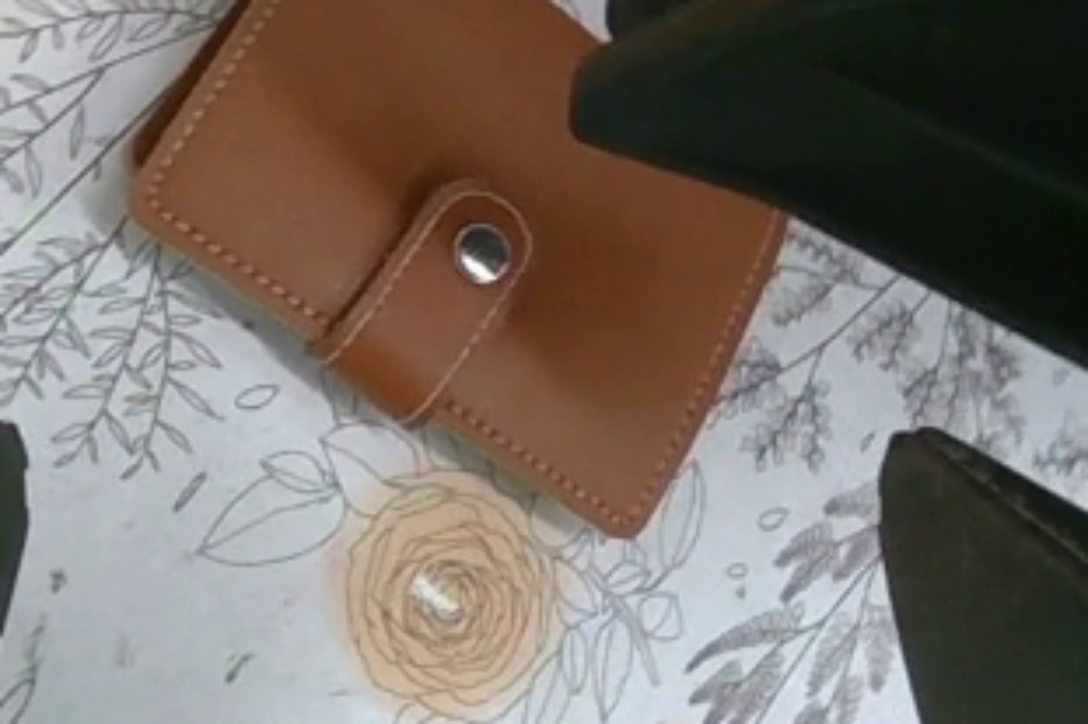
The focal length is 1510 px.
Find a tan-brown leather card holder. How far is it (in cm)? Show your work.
Location: (505, 271)
Edges: (227, 22), (712, 390)
Size in the image = √((712 − 227)² + (390 − 22)²) = 609 px
Physical size ≈ 10.4 cm
Depth = focal length × physical size / size in the image = 1510 × 10.4 / 609 = 25.8 cm
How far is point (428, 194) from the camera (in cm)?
24.6
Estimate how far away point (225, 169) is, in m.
0.233
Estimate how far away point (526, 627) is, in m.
0.260
